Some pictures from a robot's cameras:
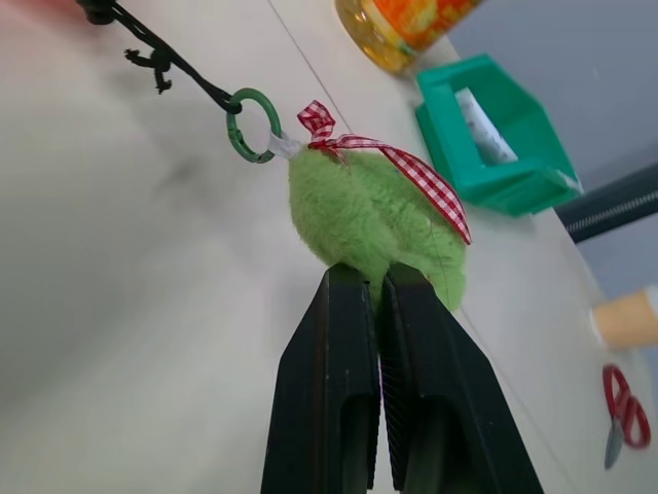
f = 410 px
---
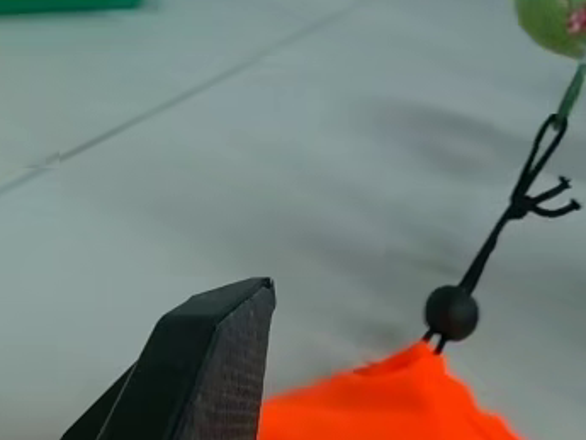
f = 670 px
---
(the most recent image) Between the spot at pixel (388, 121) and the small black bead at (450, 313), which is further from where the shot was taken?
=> the spot at pixel (388, 121)
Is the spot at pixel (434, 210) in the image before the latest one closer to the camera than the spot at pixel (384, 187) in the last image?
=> yes
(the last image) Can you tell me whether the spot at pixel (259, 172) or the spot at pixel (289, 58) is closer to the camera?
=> the spot at pixel (259, 172)
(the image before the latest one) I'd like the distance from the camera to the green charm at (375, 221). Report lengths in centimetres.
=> 9.9 centimetres
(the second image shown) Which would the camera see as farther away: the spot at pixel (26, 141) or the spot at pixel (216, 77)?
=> the spot at pixel (216, 77)
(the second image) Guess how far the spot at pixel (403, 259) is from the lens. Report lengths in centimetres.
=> 24.7 centimetres
